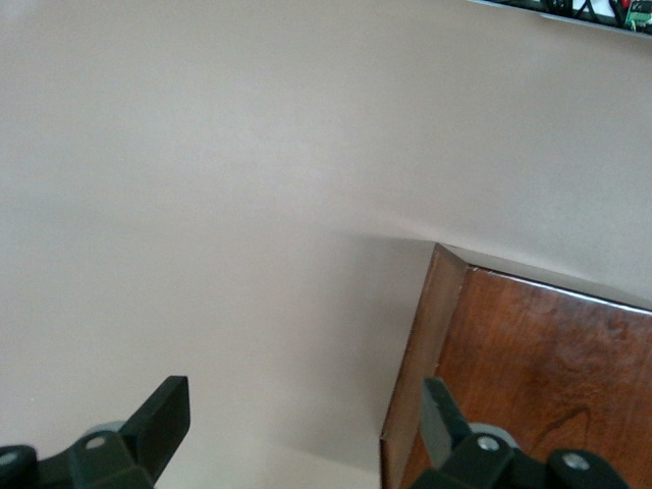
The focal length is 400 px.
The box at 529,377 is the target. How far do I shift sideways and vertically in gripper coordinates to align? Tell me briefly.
Shift 0.219 m right and 0.094 m down.

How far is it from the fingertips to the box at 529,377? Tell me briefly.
approx 0.338 m

